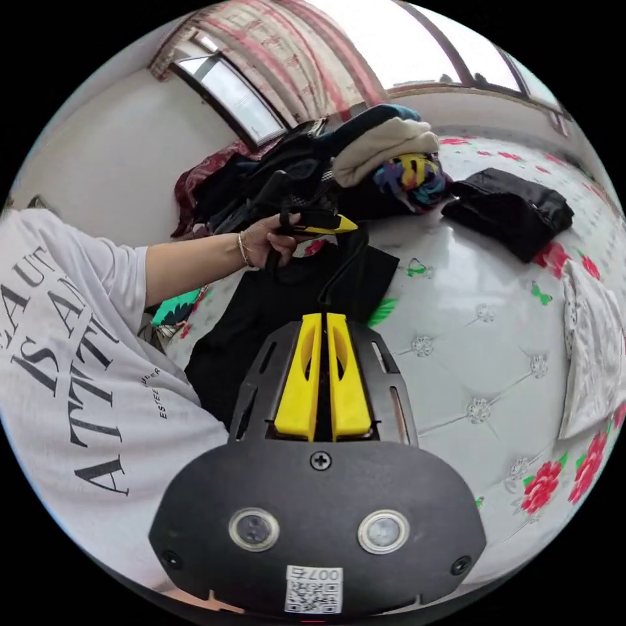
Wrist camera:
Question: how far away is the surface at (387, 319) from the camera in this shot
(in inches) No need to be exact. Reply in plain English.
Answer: In this image, the depth of the surface at (387, 319) is roughly 11 inches.

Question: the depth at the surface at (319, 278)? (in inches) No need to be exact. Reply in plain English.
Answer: From the viewpoint of this photo, the surface at (319, 278) is 17 inches away.

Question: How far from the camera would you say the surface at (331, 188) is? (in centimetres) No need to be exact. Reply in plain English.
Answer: The distance from the camera to the surface at (331, 188) is 55 centimetres.

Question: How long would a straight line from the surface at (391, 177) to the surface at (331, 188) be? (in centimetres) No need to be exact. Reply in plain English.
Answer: Measured in 3D, the distance from the surface at (391, 177) to the surface at (331, 188) is 33 centimetres.

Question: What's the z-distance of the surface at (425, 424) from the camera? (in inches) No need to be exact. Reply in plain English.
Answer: In this image, the depth of the surface at (425, 424) is roughly 7 inches.

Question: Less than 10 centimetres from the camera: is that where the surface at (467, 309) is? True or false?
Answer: false

